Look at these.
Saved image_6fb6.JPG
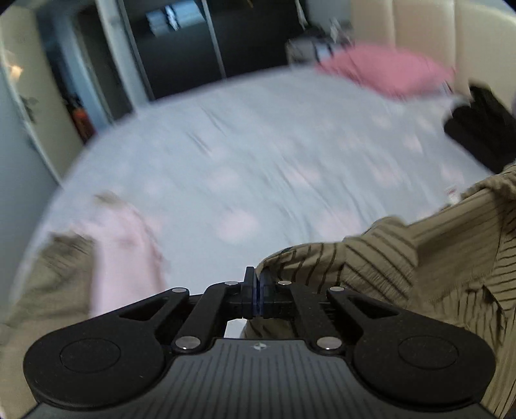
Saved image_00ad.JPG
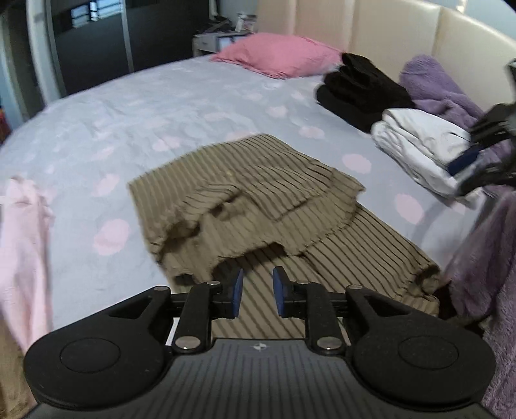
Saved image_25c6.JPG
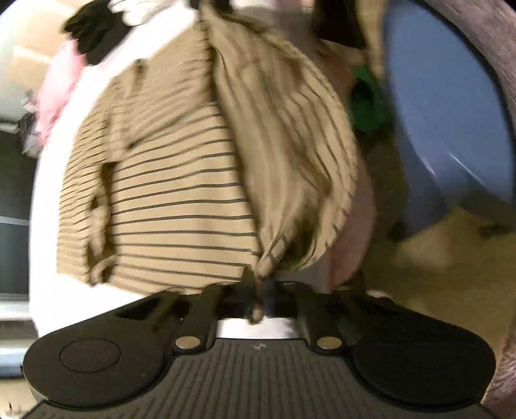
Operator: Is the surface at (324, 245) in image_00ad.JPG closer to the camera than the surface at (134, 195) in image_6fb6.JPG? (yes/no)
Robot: Yes.
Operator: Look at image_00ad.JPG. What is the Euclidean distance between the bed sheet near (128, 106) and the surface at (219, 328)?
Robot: 84.7 cm.
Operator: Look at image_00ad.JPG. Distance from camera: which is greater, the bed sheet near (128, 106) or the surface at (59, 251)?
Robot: The bed sheet near (128, 106).
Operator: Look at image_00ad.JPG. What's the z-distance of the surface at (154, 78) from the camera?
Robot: 98.8 cm.
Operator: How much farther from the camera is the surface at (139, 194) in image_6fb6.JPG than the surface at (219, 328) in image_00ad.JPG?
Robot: 29.4 cm.
